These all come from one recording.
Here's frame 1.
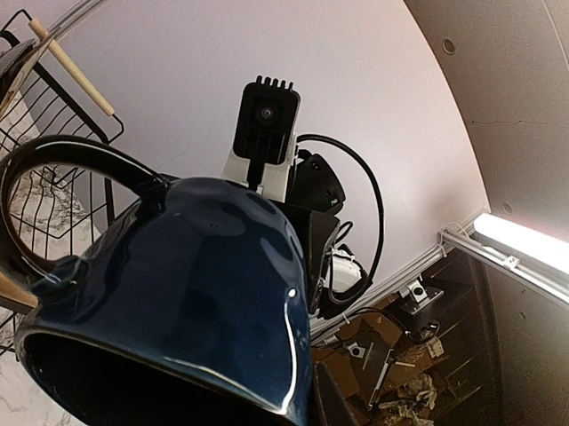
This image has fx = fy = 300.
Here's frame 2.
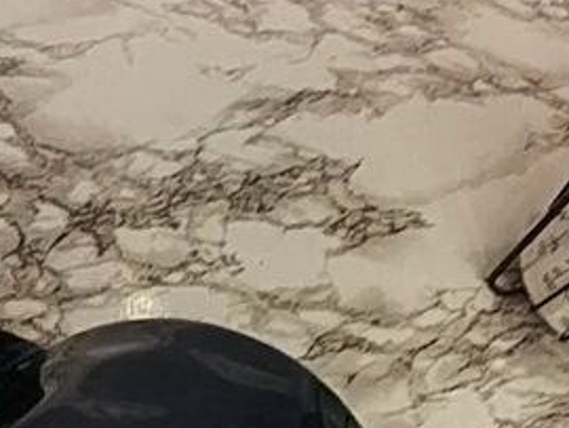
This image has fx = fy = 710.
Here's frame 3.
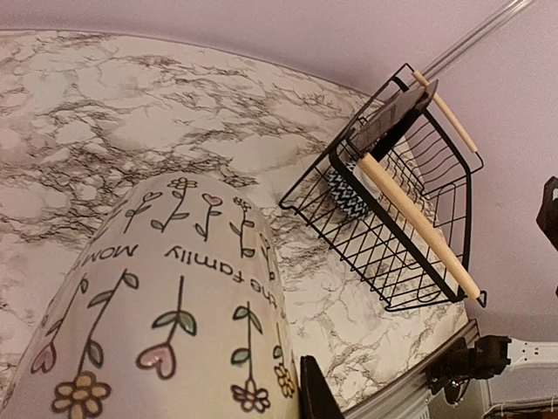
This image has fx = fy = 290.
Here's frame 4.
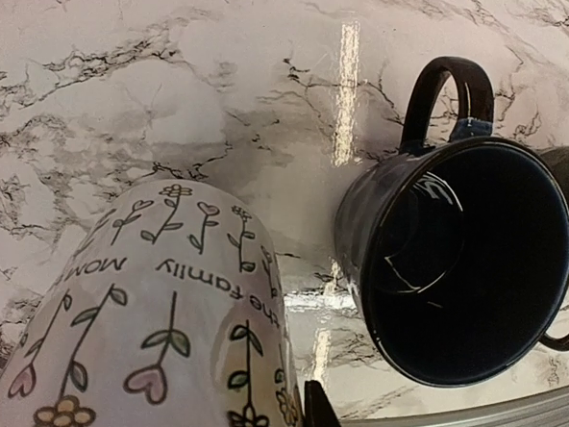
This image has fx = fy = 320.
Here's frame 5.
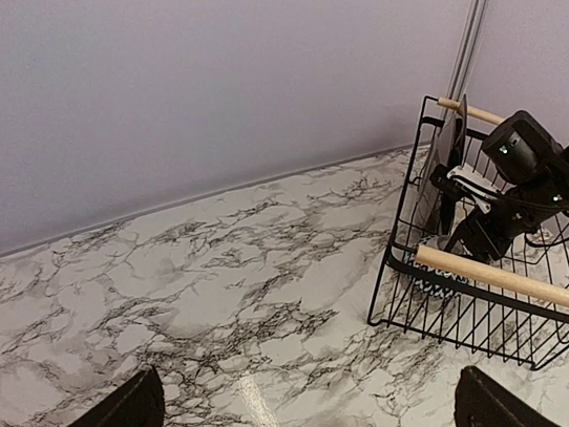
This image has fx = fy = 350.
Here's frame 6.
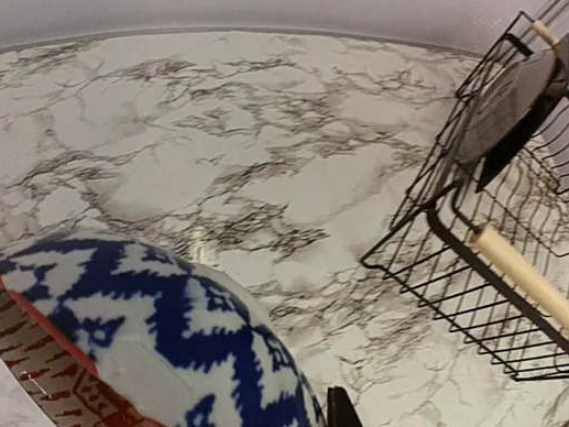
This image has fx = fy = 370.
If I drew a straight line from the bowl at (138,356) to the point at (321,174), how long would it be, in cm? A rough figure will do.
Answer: 40 centimeters
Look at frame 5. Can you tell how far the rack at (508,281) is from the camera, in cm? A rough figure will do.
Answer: 29 centimeters
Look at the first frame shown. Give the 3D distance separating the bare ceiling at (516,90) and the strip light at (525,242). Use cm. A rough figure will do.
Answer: 157 centimeters
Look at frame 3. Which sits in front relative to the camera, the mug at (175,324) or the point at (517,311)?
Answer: the mug at (175,324)
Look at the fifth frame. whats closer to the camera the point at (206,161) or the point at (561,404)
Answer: the point at (561,404)
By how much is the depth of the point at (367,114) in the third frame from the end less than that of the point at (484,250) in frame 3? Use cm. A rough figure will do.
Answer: 51 centimeters
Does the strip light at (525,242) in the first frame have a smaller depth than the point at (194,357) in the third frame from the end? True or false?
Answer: false
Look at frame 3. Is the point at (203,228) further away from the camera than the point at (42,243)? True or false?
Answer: false
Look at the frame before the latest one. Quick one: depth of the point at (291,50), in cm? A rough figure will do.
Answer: 59 centimeters
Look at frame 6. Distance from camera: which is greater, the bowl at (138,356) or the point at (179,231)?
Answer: the point at (179,231)
